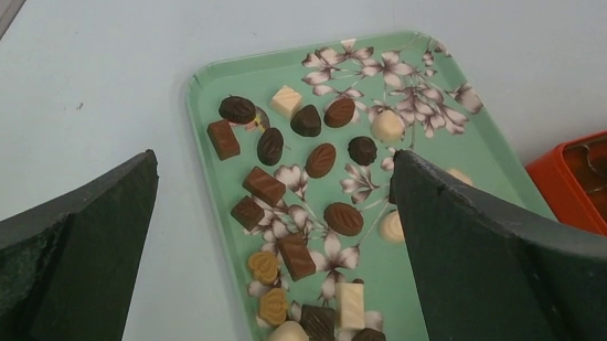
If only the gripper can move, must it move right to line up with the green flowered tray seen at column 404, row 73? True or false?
true
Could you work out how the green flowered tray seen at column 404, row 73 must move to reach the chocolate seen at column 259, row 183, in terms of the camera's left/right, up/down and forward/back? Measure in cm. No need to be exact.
left 16 centimetres, down 11 centimetres, back 11 centimetres
